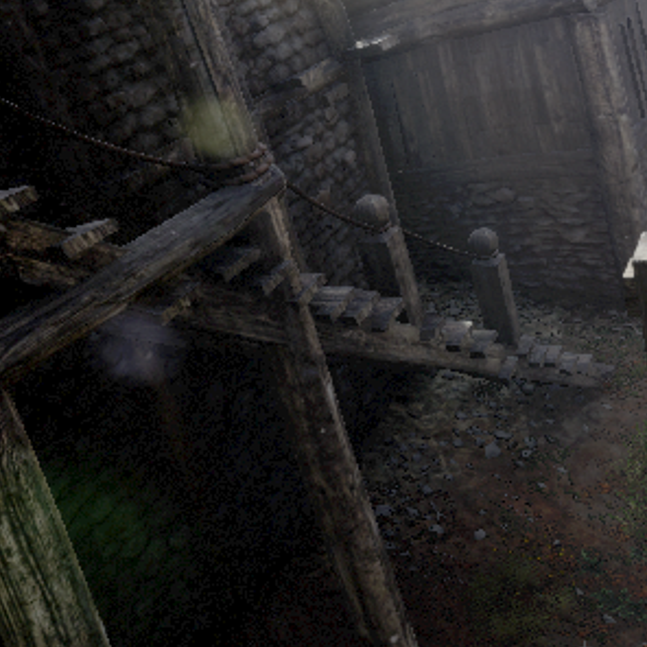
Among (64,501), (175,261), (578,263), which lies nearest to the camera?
(175,261)

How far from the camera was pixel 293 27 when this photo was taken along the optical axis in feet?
27.6

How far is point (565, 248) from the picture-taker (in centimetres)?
1218

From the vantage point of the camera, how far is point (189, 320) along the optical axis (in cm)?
405

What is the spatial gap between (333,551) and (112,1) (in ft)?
17.0

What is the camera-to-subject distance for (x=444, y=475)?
31.0 ft

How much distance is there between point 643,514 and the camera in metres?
8.48

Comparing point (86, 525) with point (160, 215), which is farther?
point (160, 215)

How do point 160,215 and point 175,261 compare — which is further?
point 160,215

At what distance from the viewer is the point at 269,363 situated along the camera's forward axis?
499 cm

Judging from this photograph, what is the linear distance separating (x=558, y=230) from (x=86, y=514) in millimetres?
8884

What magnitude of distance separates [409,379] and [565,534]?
314cm

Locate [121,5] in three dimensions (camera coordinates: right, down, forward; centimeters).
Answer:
(-193, -308, 619)

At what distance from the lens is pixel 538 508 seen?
8.95 meters

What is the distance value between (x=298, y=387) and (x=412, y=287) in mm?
1756

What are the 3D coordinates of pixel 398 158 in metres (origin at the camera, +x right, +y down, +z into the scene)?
(1.30, -3.03, 12.87)

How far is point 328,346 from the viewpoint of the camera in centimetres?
526

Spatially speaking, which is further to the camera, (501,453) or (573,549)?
(501,453)

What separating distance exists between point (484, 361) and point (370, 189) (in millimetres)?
3566

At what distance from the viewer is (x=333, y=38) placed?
29.3 feet

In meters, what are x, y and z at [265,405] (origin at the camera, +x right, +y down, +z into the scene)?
(-0.70, 0.88, 8.09)

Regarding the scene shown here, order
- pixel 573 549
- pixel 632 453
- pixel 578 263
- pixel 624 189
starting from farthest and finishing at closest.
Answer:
pixel 578 263
pixel 624 189
pixel 632 453
pixel 573 549

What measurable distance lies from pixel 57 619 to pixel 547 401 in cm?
830
